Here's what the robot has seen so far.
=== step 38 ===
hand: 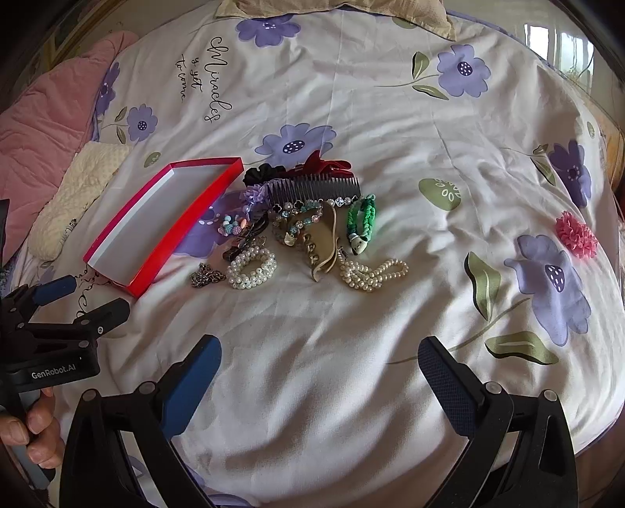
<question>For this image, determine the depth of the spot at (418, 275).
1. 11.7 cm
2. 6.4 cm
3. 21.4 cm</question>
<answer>3</answer>
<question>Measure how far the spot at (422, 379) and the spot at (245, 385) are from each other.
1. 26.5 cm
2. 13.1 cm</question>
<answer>2</answer>
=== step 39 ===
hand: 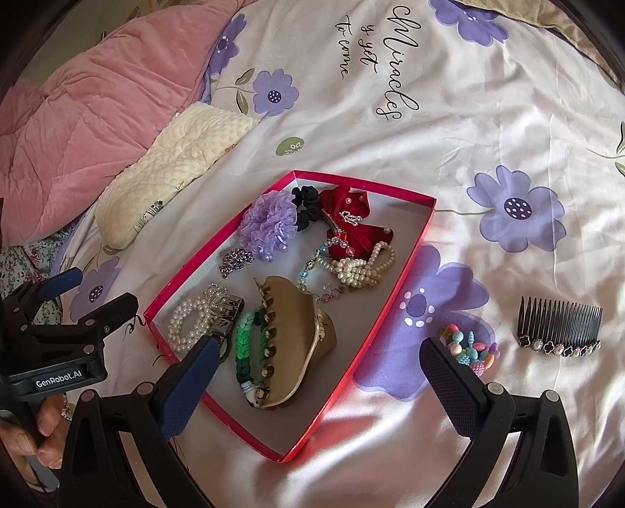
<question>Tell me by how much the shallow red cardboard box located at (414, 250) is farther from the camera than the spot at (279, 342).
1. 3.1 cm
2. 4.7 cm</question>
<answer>1</answer>
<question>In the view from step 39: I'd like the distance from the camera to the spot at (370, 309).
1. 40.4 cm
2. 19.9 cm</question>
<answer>2</answer>
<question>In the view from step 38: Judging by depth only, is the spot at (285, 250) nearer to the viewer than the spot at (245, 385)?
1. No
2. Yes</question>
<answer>1</answer>
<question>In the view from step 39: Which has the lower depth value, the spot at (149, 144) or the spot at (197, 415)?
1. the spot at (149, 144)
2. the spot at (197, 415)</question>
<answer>2</answer>
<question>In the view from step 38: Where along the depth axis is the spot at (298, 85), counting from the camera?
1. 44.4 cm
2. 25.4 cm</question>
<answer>1</answer>
